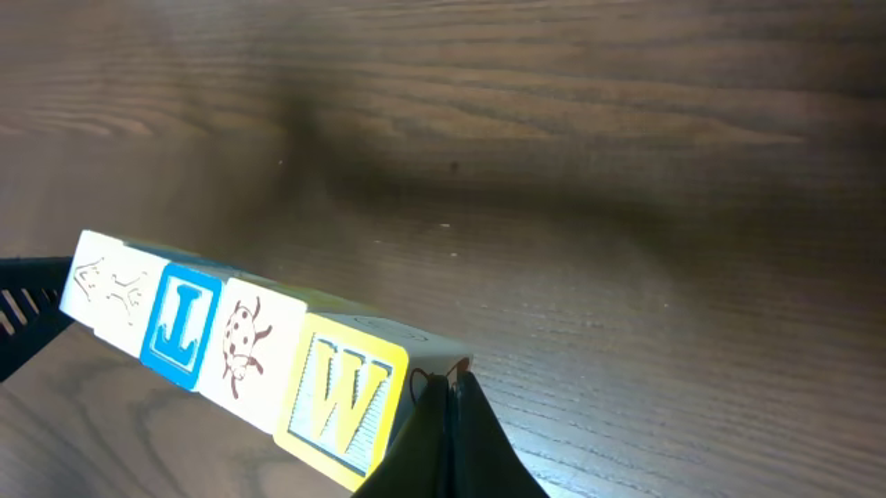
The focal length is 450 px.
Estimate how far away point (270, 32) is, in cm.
34.6
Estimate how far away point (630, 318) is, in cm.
20.5
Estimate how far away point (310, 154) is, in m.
0.304
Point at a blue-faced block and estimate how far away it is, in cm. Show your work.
Position in the image: (188, 291)
Endpoints: (165, 377), (195, 272)
Size in the image = √((195 - 165)² + (377 - 272)²) = 109 px
Real size ≈ 3.0 cm
Depth = focal length × real size / size in the image = 450 × 3.0 / 109 = 12.4 cm
